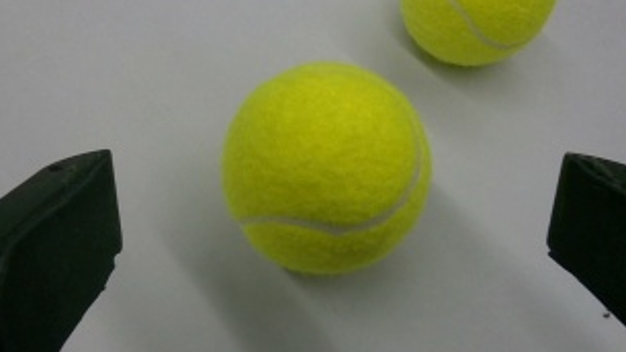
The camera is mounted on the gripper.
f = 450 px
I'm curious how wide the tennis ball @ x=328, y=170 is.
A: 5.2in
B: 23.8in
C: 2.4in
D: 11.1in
C: 2.4in
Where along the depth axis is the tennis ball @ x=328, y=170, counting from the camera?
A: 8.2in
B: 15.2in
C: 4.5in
C: 4.5in
